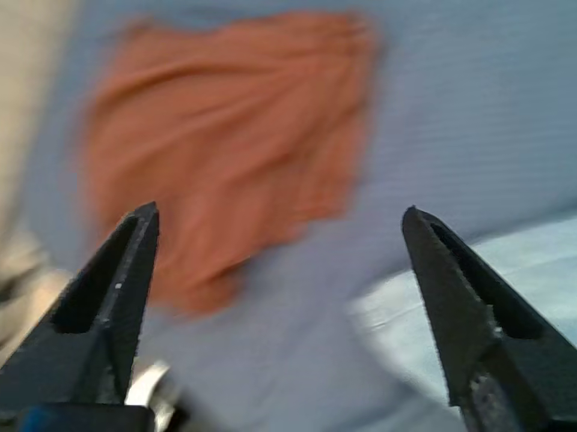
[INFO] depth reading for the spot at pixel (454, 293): 87 mm
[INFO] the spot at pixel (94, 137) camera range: 364 mm
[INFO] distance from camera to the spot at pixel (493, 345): 72 mm
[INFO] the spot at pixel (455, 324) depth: 87 mm
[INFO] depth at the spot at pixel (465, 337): 82 mm
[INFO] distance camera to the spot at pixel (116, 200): 355 mm
